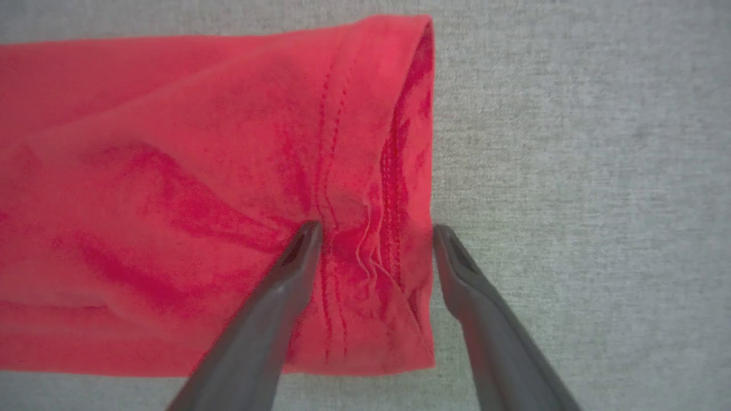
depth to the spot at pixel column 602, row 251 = 0.097 metres
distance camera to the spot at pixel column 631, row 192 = 0.094 metres
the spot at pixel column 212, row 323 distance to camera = 0.105 metres
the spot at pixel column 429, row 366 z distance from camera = 0.106 metres
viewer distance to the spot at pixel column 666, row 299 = 0.097 metres
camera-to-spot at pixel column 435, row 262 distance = 0.102 metres
